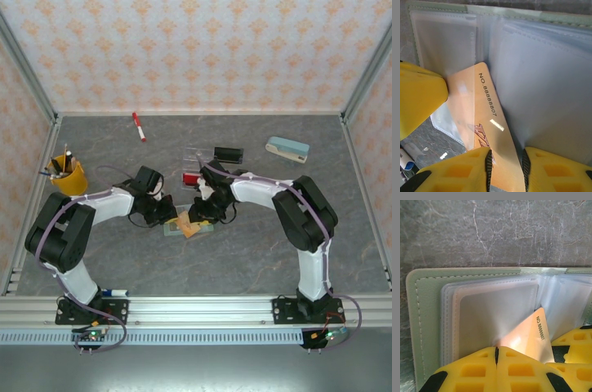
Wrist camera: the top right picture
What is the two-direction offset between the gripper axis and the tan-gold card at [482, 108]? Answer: 1.6 centimeters left, 2.2 centimeters up
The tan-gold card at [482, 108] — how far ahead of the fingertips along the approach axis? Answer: 1.5 centimeters
